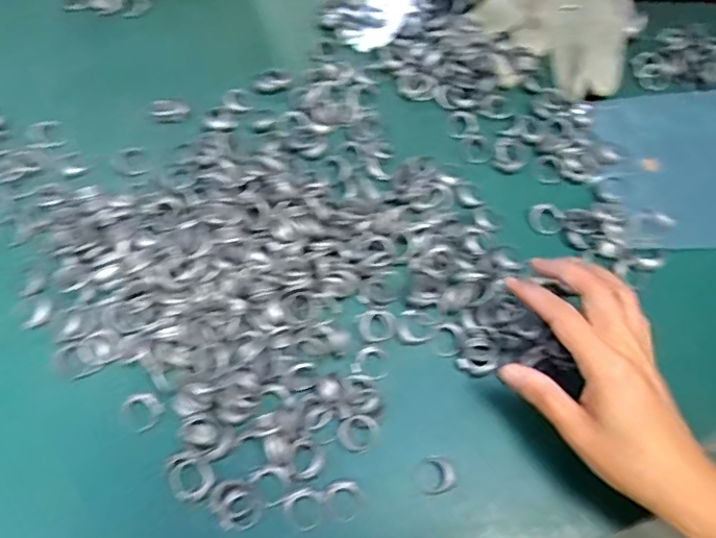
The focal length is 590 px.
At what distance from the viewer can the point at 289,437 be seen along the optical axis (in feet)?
1.179

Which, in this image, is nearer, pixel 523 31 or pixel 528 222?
pixel 528 222

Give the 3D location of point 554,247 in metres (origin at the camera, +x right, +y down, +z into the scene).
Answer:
(0.145, -0.016, 0.434)

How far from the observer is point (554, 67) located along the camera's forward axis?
514mm

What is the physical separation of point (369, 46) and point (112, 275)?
0.294m

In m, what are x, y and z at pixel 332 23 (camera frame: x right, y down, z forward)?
(-0.023, -0.219, 0.524)

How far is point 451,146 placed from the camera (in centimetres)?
47.4

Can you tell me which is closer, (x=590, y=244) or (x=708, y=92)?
(x=590, y=244)

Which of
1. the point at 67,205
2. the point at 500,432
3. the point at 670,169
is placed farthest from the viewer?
the point at 670,169

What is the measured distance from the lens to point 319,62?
506 mm

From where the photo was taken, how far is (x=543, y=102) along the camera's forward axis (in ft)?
1.615

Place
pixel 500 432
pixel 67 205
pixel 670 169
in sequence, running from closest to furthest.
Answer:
pixel 500 432 → pixel 67 205 → pixel 670 169

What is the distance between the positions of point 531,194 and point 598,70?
128 mm

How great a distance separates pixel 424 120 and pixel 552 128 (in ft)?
0.344

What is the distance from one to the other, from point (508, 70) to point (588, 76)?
6.4cm

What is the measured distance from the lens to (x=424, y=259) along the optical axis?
0.417 meters

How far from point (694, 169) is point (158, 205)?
16.11 inches

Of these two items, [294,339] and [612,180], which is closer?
[294,339]

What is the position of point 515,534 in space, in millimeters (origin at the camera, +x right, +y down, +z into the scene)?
(94, 158, 351)

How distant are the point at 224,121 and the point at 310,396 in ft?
0.764

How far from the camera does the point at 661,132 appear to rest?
1.575ft

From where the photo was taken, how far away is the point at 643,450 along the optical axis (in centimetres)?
30.6

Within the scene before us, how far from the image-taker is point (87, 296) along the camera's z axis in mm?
396
